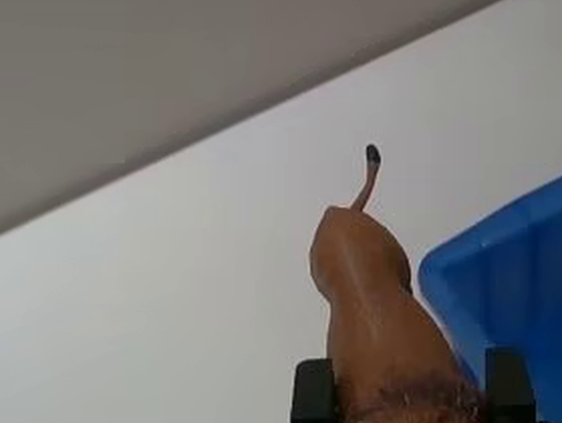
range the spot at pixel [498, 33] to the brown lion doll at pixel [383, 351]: 0.371 meters
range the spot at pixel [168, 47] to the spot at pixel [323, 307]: 0.167 meters
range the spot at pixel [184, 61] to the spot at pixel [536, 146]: 0.202 meters
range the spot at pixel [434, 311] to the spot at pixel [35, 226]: 0.254 meters
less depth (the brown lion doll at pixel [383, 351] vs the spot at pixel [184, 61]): the brown lion doll at pixel [383, 351]
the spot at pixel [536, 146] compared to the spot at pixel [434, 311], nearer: the spot at pixel [434, 311]
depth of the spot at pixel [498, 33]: 0.492 meters
